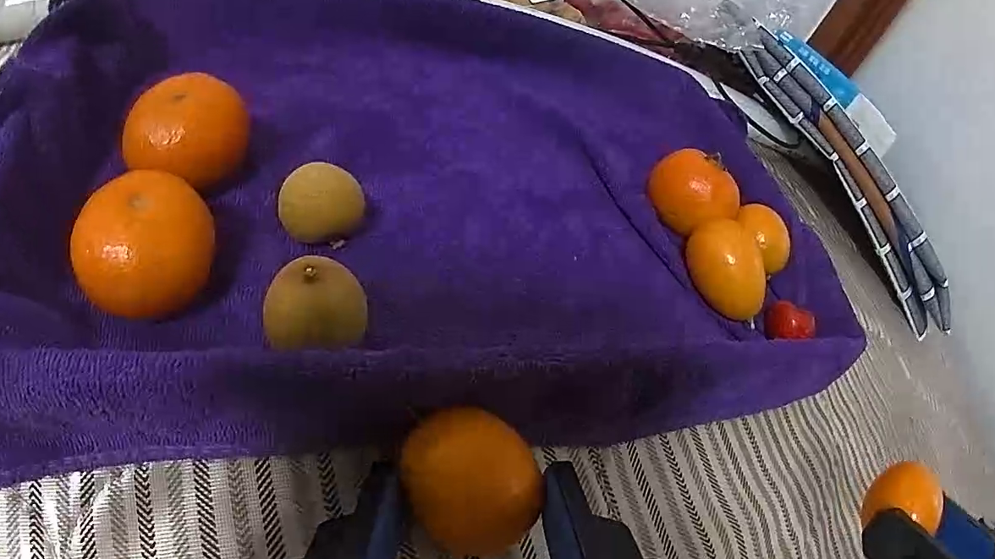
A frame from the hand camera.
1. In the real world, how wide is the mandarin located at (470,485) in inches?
~1.2 inches
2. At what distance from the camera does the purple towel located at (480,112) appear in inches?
~8.7 inches
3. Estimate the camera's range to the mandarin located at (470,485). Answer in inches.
~4.2 inches
